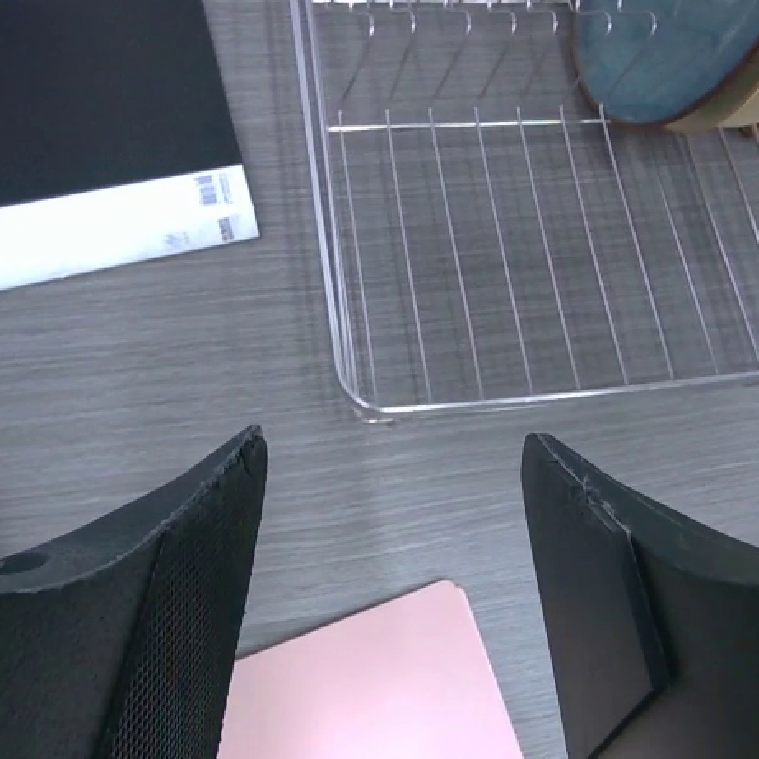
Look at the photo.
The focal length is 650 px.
forward distance from the fingertips along the tool axis to the dark teal plate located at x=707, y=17: 12.0in
hand lateral shift for the pink board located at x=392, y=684: Left: 0.3in
gripper lateral delta to the dark teal plate: Right: 6.8in
